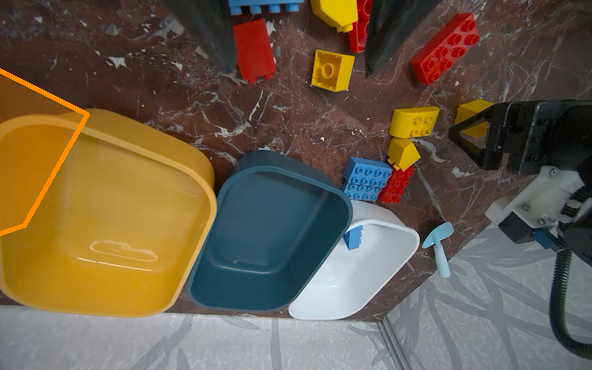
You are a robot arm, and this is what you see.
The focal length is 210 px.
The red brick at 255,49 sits eighteen centimetres from the camera.
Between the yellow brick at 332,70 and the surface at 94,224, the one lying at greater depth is the surface at 94,224.
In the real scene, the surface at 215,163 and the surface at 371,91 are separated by twenty-one centimetres, point to point.
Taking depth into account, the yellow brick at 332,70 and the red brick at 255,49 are eight centimetres apart.
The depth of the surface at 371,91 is twenty-six centimetres.
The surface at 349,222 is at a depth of twenty-seven centimetres.
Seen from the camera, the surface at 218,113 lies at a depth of twenty-three centimetres.
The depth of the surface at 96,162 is twenty-three centimetres.
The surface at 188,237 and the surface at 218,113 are seventeen centimetres apart.
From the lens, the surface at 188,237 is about twenty-nine centimetres away.
